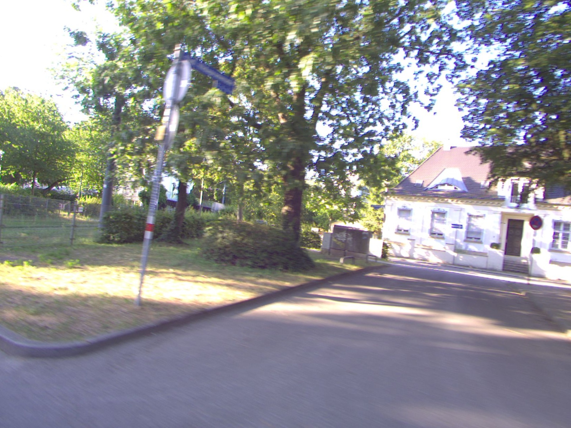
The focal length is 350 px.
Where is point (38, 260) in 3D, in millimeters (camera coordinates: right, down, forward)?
(-5211, 950, 7278)

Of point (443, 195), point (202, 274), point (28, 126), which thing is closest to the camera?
point (202, 274)

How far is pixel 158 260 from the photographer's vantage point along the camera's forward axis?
9.37 meters

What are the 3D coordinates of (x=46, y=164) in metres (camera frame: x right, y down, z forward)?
(-17.23, -3.44, 25.05)

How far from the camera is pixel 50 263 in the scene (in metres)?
6.94

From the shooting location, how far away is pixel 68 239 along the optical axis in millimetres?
11857

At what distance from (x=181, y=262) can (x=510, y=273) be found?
80.2ft

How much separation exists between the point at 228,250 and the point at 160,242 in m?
4.51

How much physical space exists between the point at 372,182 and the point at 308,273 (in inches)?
340

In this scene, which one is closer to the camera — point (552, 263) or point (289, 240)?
point (289, 240)

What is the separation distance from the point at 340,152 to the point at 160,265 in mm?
7352

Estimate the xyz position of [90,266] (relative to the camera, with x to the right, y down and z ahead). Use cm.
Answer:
(-404, 104, 716)

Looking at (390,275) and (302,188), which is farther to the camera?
(390,275)

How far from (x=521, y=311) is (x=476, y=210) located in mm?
22728

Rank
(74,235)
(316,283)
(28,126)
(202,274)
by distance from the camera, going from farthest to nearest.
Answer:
(28,126), (74,235), (316,283), (202,274)

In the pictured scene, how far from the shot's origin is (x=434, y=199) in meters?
30.2

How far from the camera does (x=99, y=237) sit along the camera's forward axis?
12589mm

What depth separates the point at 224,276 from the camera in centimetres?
777

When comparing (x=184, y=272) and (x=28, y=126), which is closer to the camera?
(x=184, y=272)

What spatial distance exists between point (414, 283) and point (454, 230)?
2055 cm

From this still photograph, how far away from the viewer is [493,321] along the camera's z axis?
706 centimetres

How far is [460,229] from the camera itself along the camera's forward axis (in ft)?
85.7

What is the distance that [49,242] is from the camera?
10.4m
